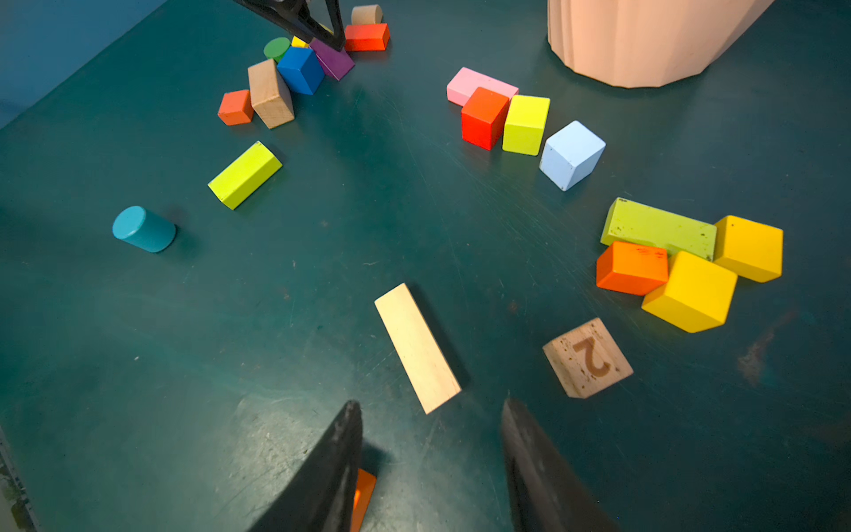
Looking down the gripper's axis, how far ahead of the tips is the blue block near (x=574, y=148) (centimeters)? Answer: 16.5
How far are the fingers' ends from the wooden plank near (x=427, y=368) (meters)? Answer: 0.094
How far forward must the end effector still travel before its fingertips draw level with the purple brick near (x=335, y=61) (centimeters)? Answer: 31.3
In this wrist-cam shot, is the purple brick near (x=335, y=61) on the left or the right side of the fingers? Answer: left
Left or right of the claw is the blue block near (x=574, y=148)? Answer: right
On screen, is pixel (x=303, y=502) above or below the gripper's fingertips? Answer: below
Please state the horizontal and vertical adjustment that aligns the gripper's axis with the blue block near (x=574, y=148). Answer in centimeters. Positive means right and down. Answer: 10.7, -5.2
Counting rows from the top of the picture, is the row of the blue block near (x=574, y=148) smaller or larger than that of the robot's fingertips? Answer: smaller
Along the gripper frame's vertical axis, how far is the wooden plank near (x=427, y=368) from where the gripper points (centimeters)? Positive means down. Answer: 5.8
